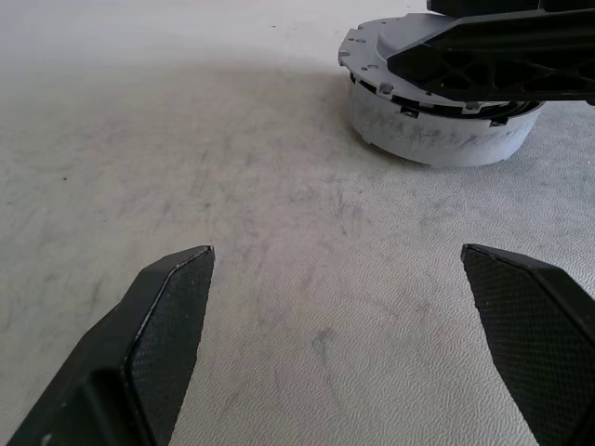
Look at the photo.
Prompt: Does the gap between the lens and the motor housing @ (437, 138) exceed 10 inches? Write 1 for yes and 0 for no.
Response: 0

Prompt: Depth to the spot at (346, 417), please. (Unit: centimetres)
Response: approximately 9.7 centimetres

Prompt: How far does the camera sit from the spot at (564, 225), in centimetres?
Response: approximately 14.5 centimetres

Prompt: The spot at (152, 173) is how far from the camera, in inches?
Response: approximately 6.6 inches

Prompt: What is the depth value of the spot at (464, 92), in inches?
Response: approximately 5.4 inches

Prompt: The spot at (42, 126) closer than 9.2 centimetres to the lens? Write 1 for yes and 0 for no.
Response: 0

